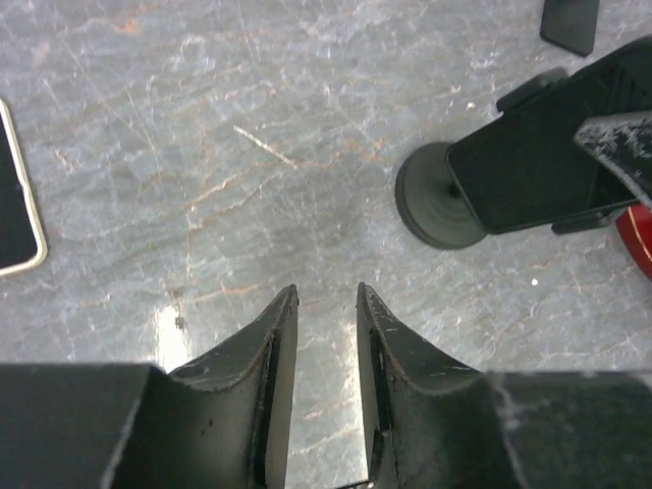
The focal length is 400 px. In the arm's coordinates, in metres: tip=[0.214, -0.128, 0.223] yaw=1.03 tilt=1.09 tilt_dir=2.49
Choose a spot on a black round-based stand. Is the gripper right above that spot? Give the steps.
Black round-based stand: pixel (433, 209)
Where the gripper would land: (278, 314)
Gap right in the image ≈ 0.149 m
Gap up in the image ≈ 0.102 m
Image right, in the arm's axes = (cos(yaw), sin(yaw)) = (cos(1.03), sin(1.03)) = (0.515, 0.857)
Image up, in the arm's axes = (-sin(yaw), cos(yaw)) = (-0.857, 0.515)
Move = gap right × image right + gap up × image up = 0.149 × (0.515, 0.857) + 0.102 × (-0.857, 0.515) = (-0.011, 0.180) m
Goal = tip + move = (0.214, -0.128) + (-0.011, 0.180) = (0.203, 0.052) m
Length of the move = √((-0.011)² + 0.180²) = 0.180 m
Lined up (within 0.02 m)? 0.180 ≥ 0.02, so no
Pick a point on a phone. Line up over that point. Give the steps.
Phone: pixel (23, 249)
Where the gripper would land: (278, 314)
Gap right in the image ≈ -0.202 m
Gap up in the image ≈ 0.048 m
Image right, in the arm's axes = (cos(yaw), sin(yaw)) = (cos(1.03), sin(1.03)) = (0.515, 0.857)
Image up, in the arm's axes = (-sin(yaw), cos(yaw)) = (-0.857, 0.515)
Move = gap right × image right + gap up × image up = -0.202 × (0.515, 0.857) + 0.048 × (-0.857, 0.515) = (-0.145, -0.148) m
Goal = tip + move = (0.214, -0.128) + (-0.145, -0.148) = (0.069, -0.276) m
Length of the move = √((-0.145)² + (-0.148)²) = 0.207 m
Lined up already (within 0.02 m)? 0.207 ≥ 0.02, so no
